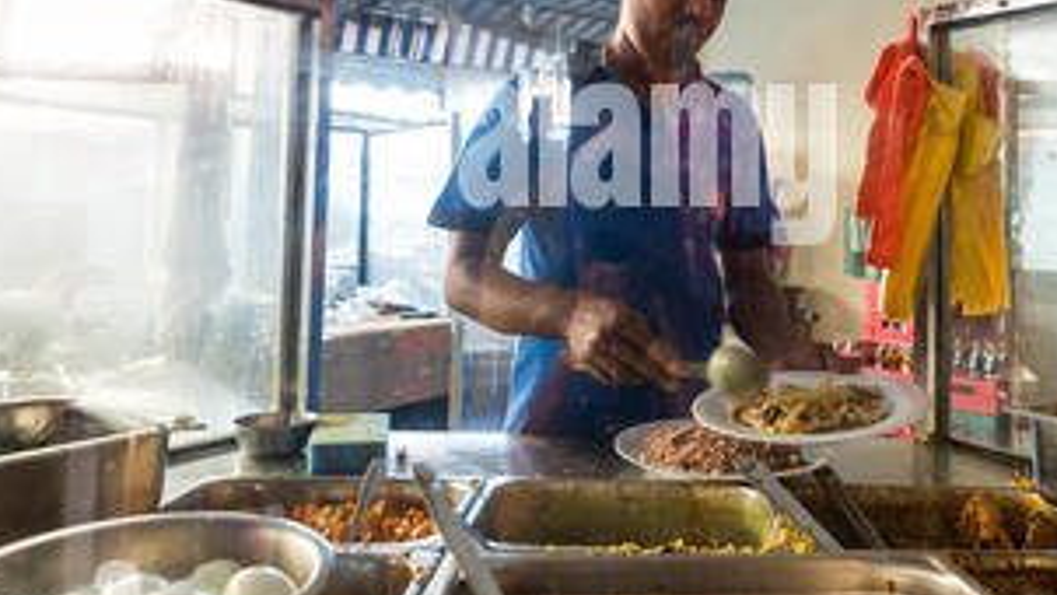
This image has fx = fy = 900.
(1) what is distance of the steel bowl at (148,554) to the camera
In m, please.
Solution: 0.513 m
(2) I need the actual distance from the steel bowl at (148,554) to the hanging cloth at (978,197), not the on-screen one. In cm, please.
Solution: 97.2 cm
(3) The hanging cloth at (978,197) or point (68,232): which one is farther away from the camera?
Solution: The hanging cloth at (978,197)
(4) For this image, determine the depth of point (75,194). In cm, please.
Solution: 81.1 cm
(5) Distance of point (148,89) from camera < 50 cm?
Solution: No
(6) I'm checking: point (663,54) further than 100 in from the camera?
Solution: No
